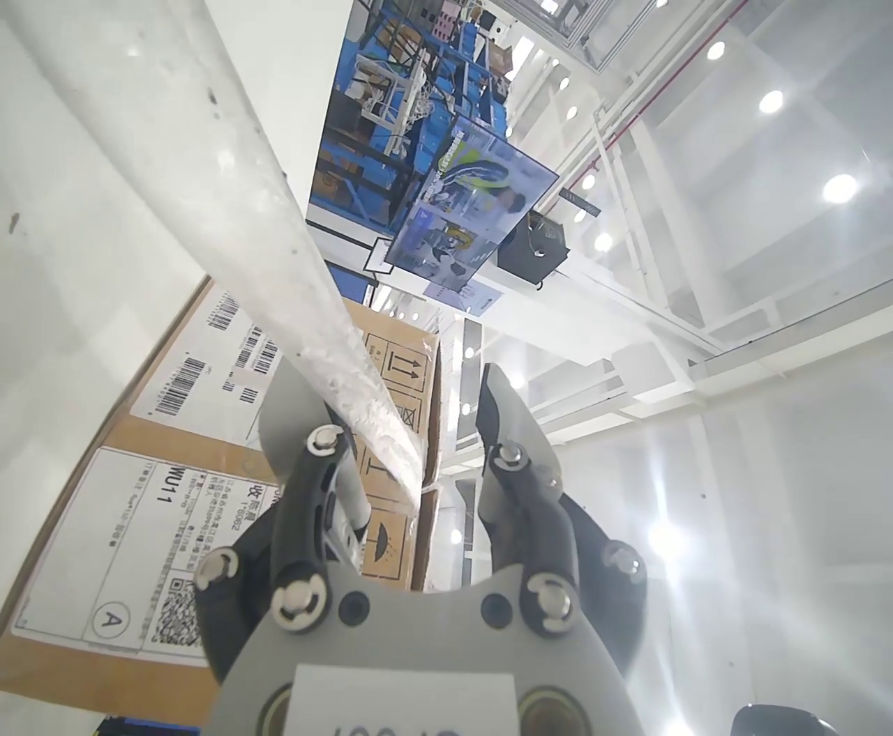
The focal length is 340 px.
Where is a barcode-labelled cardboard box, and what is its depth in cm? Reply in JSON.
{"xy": [175, 487], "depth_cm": 15.5}
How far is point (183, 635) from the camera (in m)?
0.133
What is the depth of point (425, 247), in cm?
289.3
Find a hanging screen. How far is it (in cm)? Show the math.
Pixel: (474, 208)
Endpoints: (422, 187), (505, 237)
Size in the image = √((505 − 422)² + (237 − 187)²) = 97 px
Actual size ≈ 77.3 cm
Depth = focal length × actual size ÷ size in the image = 340 × 77.3 ÷ 97 = 270.9 cm
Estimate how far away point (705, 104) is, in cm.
399.3
